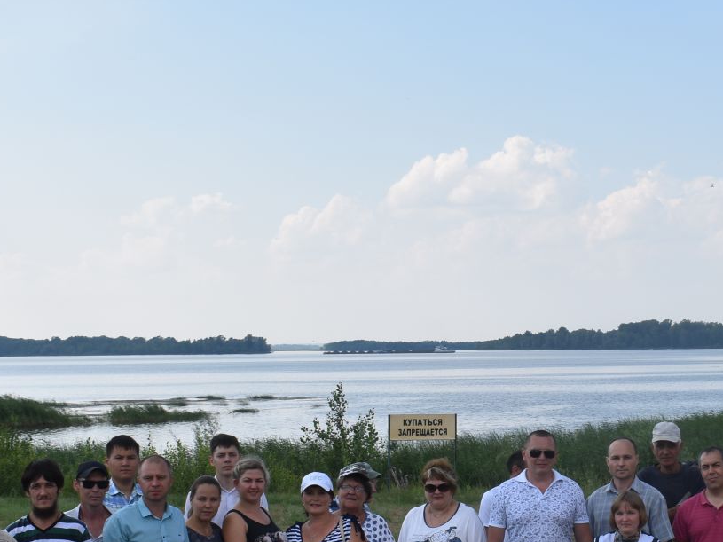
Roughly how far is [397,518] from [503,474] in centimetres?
722

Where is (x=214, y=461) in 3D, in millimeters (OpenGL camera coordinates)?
(-977, -1285, -7893)

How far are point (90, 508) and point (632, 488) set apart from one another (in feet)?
10.1

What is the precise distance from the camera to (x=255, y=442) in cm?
2984

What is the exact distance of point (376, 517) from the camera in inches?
273

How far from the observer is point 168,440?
133ft

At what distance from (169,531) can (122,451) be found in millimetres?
819

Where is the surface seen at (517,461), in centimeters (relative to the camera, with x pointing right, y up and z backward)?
(109, -134, -803)

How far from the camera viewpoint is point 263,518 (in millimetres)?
6743

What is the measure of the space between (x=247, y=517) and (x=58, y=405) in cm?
5679

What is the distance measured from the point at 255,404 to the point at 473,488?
48.5 metres

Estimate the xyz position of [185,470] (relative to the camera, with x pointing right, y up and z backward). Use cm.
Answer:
(-311, -359, -2111)

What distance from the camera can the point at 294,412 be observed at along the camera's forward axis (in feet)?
202

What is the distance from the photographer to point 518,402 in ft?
216

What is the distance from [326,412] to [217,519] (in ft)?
165

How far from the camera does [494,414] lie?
180ft

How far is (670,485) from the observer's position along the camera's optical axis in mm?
7451

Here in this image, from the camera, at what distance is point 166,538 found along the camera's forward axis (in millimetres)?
6239
